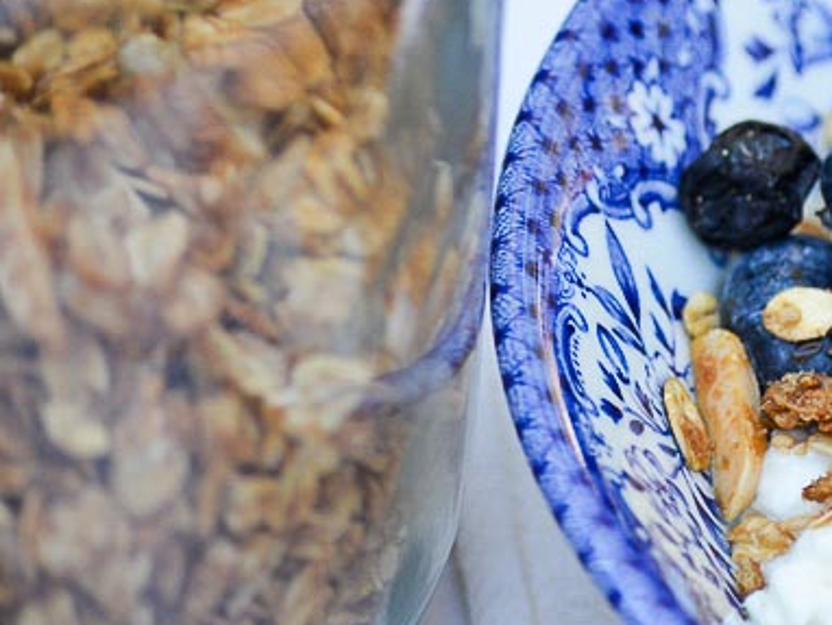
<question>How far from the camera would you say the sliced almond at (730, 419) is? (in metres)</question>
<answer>0.182m, roughly.</answer>
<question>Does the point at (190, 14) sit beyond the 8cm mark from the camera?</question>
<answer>Yes.</answer>
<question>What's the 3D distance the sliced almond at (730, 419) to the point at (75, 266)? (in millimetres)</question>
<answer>About 54mm, straight-line.</answer>
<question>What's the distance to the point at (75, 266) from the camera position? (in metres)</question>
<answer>Approximately 0.147m.</answer>
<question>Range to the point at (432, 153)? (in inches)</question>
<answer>Its depth is about 6.6in.</answer>
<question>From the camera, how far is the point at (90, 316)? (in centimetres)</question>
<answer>Close to 14.7cm.</answer>
